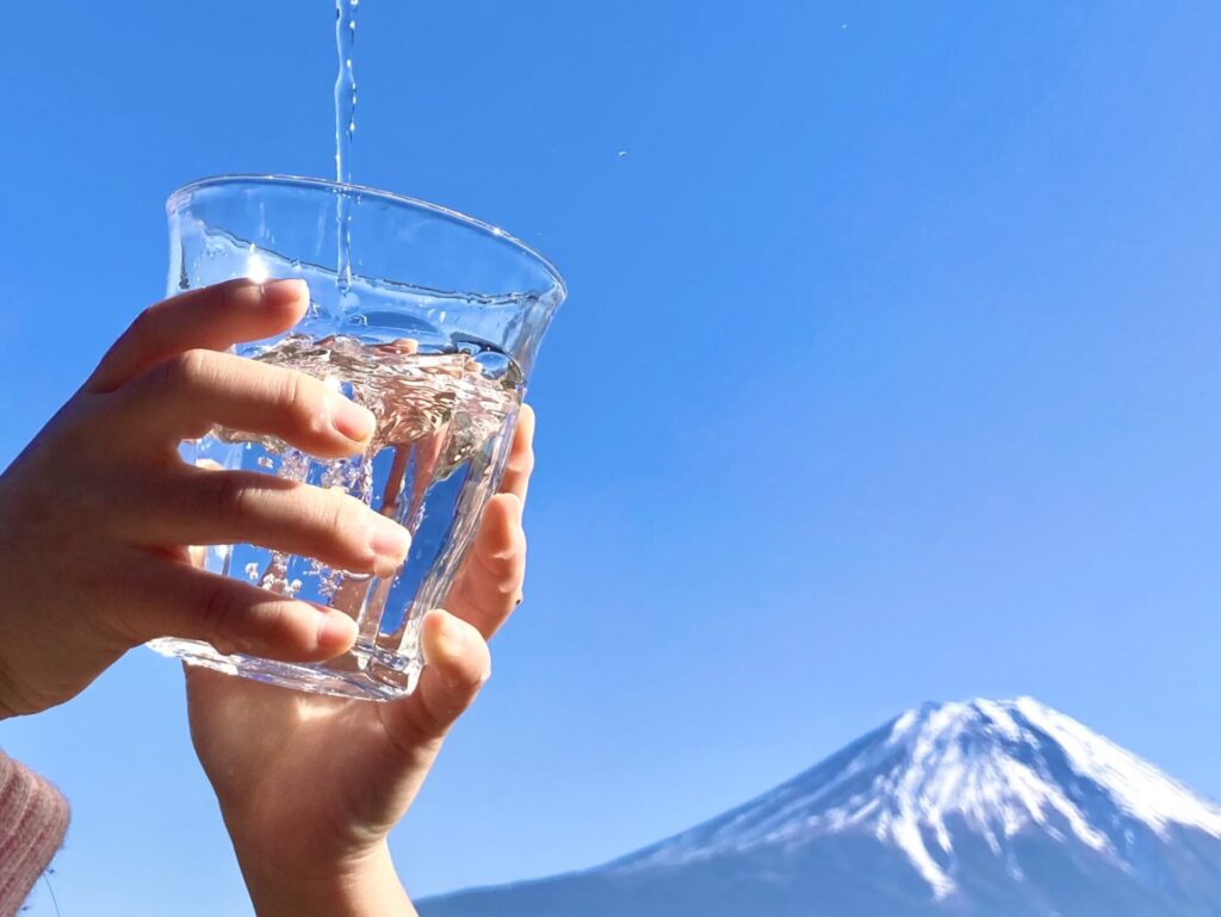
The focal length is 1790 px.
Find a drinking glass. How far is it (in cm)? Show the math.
Pixel: (385, 355)
Opposite edges: (366, 191), (377, 696)
Apparent span = √((377 - 366)² + (696 - 191)²) = 505 px
Physical span ≈ 9.5 cm
Distance from the camera = focal length × physical span / apparent span = 1790 × 9.5 / 505 = 33.7 cm
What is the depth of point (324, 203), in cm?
32.3
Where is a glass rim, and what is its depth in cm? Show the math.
Pixel: (366, 191)
Opposite edges: (180, 187), (561, 274)
Apparent span = √((561 - 180)² + (274 - 187)²) = 391 px
Physical span ≈ 7.3 cm
Distance from the camera = focal length × physical span / apparent span = 1790 × 7.3 / 391 = 33.4 cm
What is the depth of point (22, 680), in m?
0.337
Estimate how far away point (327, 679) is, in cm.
34.2
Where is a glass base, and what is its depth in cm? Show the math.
Pixel: (308, 676)
Opposite edges: (147, 645), (415, 681)
Apparent span = √((415 - 147)² + (681 - 645)²) = 270 px
Physical span ≈ 5.2 cm
Distance from the camera = focal length × physical span / apparent span = 1790 × 5.2 / 270 = 34.5 cm
